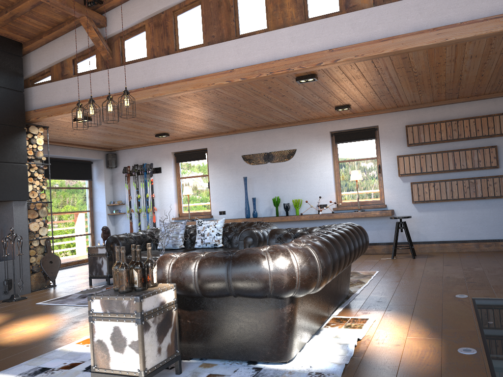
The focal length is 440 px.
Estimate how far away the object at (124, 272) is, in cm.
275.4
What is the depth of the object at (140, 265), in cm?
278.9
